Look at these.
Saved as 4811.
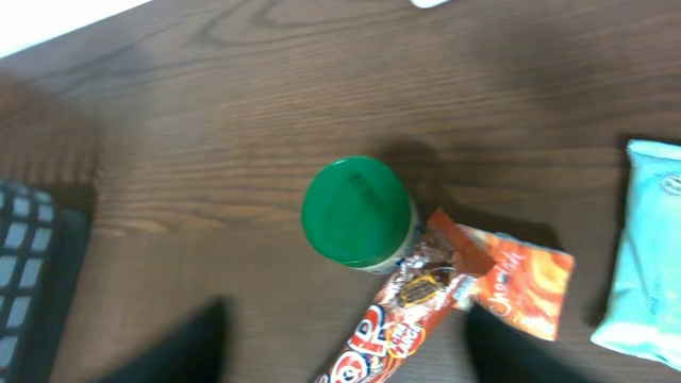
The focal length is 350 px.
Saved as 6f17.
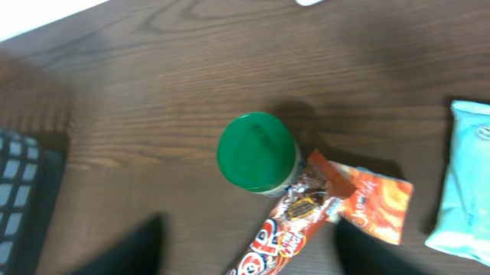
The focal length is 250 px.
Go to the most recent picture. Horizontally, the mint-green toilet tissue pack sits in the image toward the right.
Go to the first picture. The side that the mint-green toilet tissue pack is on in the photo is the right.
